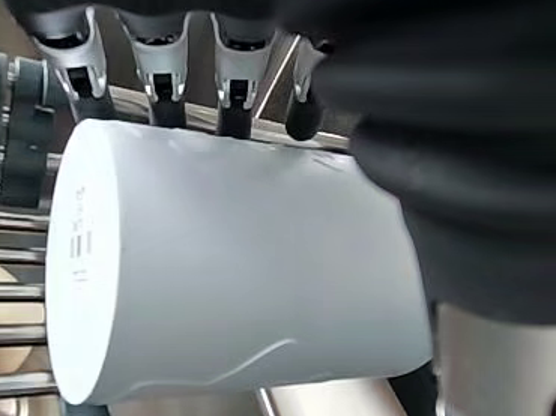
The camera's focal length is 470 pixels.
Prompt: does the camera sit more than 30cm from the spot at (155, 36)
a. Yes b. No
Response: b. No

Prompt: Taking depth into account, what's the distance between the spot at (543, 48) and the spot at (235, 156)?
a. 16cm b. 9cm
Response: b. 9cm

Prompt: Find which of the spot at (235, 156) and the spot at (543, 48) lies farther from the camera.
a. the spot at (235, 156) b. the spot at (543, 48)
Response: a. the spot at (235, 156)

Prompt: What is the Euclidean distance between the spot at (155, 36) and the spot at (211, 388)?
a. 10cm b. 4cm
Response: a. 10cm

Prompt: Distance, the spot at (241, 84) to the spot at (395, 235)?
a. 7cm b. 11cm
Response: a. 7cm

Prompt: How much distance separates the camera from the spot at (395, 235)?
a. 13cm b. 43cm c. 78cm d. 24cm
Response: a. 13cm

